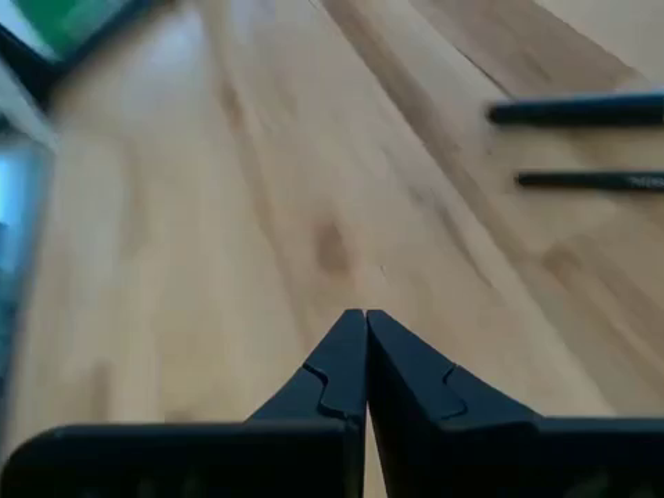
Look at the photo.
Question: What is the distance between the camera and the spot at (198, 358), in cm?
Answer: It's 23.5 cm away.

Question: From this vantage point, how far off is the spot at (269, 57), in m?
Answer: I'd estimate 0.347 m.

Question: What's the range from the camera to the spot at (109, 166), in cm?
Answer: Its depth is about 39.7 cm.

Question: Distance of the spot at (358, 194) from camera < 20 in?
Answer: Yes

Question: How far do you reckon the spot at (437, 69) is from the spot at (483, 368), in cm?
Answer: They're about 16.6 cm apart.

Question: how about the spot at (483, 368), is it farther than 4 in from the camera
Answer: Yes

